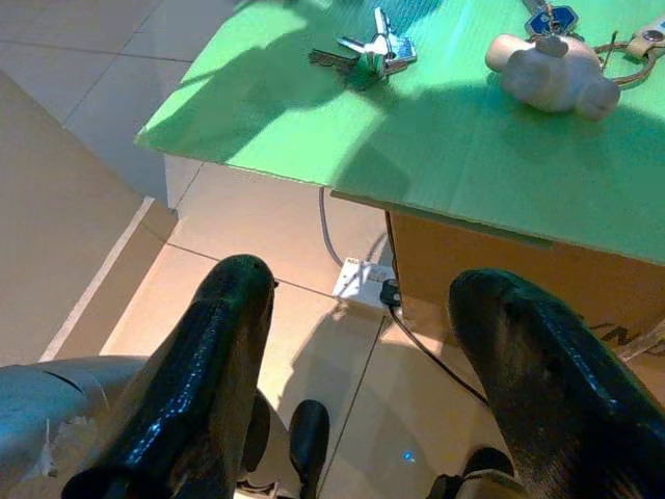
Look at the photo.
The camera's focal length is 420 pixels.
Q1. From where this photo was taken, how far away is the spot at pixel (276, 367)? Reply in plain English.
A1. The estimated depth of the spot at pixel (276, 367) from the camera is 0.743 metres.

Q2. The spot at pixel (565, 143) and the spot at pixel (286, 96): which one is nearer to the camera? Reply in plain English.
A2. Between the spot at pixel (565, 143) and the spot at pixel (286, 96), the lens is nearest to the spot at pixel (565, 143).

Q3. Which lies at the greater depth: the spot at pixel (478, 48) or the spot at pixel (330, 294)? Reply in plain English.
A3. Of the spot at pixel (478, 48) and the spot at pixel (330, 294), the camera is farther from the spot at pixel (330, 294).

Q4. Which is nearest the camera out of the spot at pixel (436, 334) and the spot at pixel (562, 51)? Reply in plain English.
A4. Of the spot at pixel (436, 334) and the spot at pixel (562, 51), the lower depth value goes to the spot at pixel (562, 51).

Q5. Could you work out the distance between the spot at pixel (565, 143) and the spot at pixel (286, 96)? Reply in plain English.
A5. The direct distance between the spot at pixel (565, 143) and the spot at pixel (286, 96) works out to 0.129 metres.

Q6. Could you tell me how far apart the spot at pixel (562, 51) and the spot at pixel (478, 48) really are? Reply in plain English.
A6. From the spot at pixel (562, 51) to the spot at pixel (478, 48) it is 0.056 metres.

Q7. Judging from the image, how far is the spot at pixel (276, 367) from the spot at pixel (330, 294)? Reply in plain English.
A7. distance from the spot at pixel (276, 367) to the spot at pixel (330, 294) is roughly 0.163 metres

